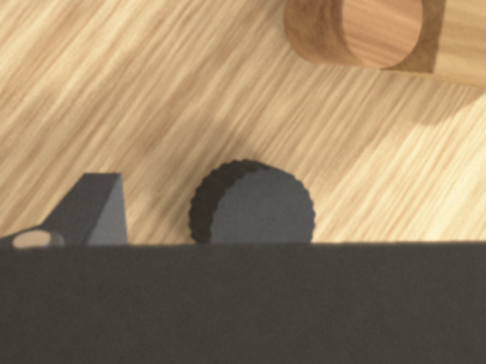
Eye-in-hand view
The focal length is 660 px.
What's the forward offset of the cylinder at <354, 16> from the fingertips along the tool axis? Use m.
Approximately 0.056 meters
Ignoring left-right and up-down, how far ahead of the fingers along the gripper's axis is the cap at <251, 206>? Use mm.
Approximately 48 millimeters
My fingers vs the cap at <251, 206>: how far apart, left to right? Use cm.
Left by 1.2 centimeters
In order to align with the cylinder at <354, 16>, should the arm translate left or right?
Right
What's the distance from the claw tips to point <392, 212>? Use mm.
Approximately 101 millimeters
